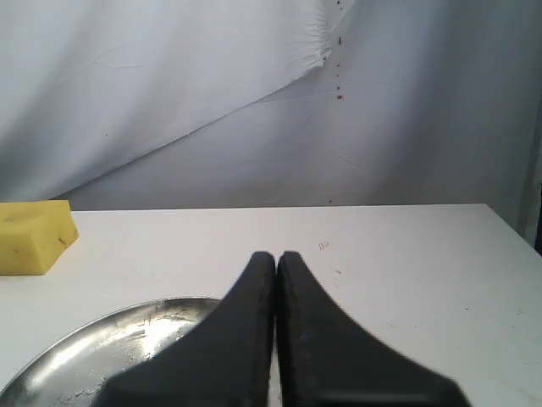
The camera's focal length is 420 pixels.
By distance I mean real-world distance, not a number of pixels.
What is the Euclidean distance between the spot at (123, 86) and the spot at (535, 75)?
Roughly 844mm.

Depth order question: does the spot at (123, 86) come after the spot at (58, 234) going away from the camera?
yes

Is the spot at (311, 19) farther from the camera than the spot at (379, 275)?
yes

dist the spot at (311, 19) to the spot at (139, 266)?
Roughly 572mm.

